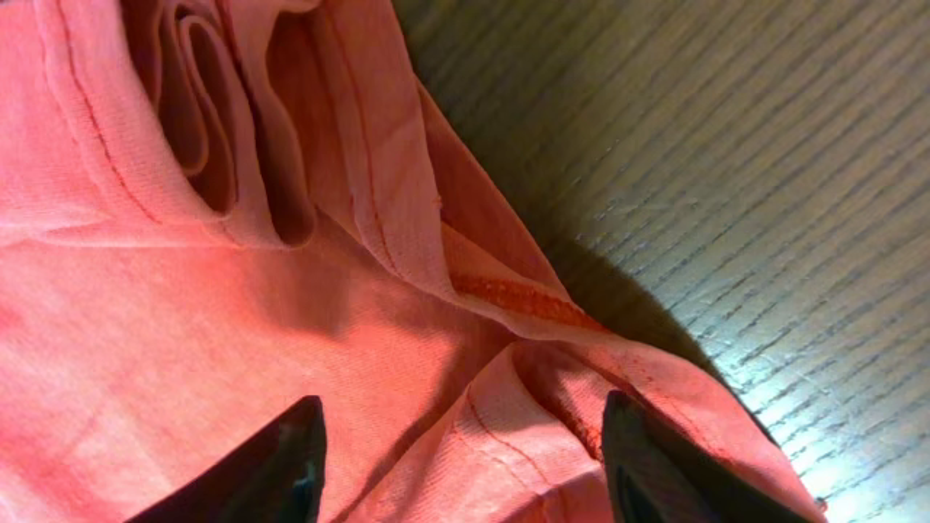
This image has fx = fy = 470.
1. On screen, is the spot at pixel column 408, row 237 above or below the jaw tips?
above
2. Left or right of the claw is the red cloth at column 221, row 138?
left
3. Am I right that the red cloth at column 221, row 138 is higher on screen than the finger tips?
yes
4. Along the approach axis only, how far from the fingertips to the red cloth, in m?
0.016 m
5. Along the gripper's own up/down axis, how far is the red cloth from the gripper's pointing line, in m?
up by 0.055 m
